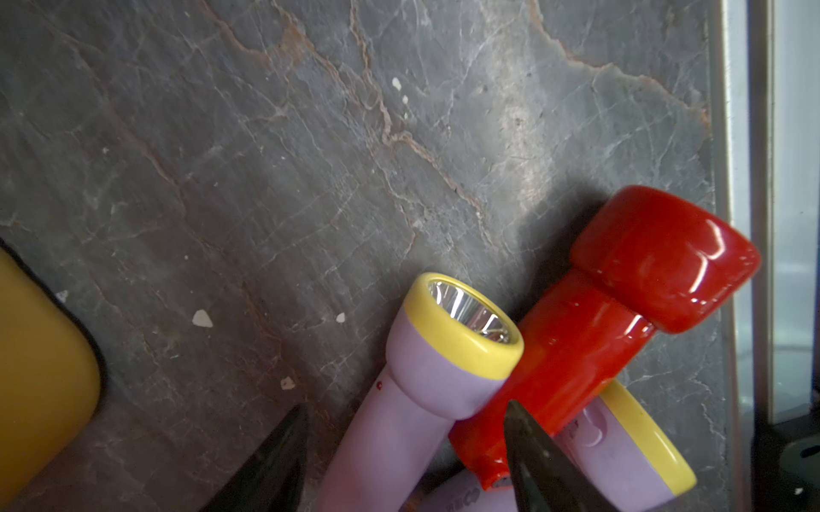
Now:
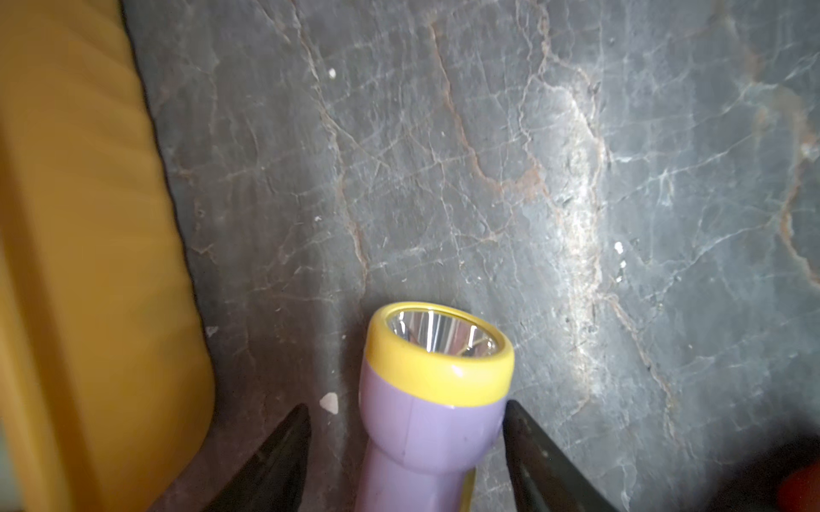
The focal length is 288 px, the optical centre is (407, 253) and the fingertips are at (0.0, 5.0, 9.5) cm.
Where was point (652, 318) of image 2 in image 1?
[445, 143]
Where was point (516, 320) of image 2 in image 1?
[330, 187]
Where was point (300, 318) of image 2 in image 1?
[138, 254]
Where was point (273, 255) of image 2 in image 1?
[81, 203]
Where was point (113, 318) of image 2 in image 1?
out of view
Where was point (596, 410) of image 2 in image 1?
[424, 243]
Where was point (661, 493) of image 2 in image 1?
[495, 291]
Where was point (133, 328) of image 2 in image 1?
out of view
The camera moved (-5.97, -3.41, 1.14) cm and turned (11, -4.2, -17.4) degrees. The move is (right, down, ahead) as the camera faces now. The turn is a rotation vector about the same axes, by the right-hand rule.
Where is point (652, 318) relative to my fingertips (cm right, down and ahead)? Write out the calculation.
In image 1: (445, 143)
Lens distortion: small
Corrected for the turn = (445, 143) rotated by (-11, 4.2, 17.4) degrees = (486, 219)
Disparity in x = 486 - 652 = -166 px
Pixels from centre = 486 - 407 = 79 px
Depth = (focal length * move right - pixels from centre * move ahead) / disparity = (288 * (-5.97) - 79 * 1.14) / (-166) = (-1719.36 - 90.06) / (-166) = -1809.42 / (-166) = 10.9 cm
Right of the camera ~ 9.3 cm
Down from the camera ~ 2.3 cm
From the fingertips = (right, down, depth) - fingertips = (9.3, 2.3, 10.9) - (0.0, 5.0, 9.5) = (9.3, -2.7, 1.4) cm
Between the fingers? no
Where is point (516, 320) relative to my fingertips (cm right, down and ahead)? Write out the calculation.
In image 1: (330, 187)
Lens distortion: small
Corrected for the turn = (330, 187) rotated by (-11, 4.2, 17.4) degrees = (368, 227)
Disparity in x = 368 - 516 = -148 px
Pixels from centre = 368 - 407 = -39 px
Depth = (focal length * move right - pixels from centre * move ahead) / disparity = (288 * (-5.97) - (-39) * 1.14) / (-148) = (-1719.36 - (-44.46)) / (-148) = -1674.9 / (-148) = 11.3 cm
Right of the camera ~ 4.3 cm
Down from the camera ~ 2.5 cm
From the fingertips = (right, down, depth) - fingertips = (4.3, 2.5, 11.3) - (0.0, 5.0, 9.5) = (4.3, -2.5, 1.8) cm
Between the fingers? no
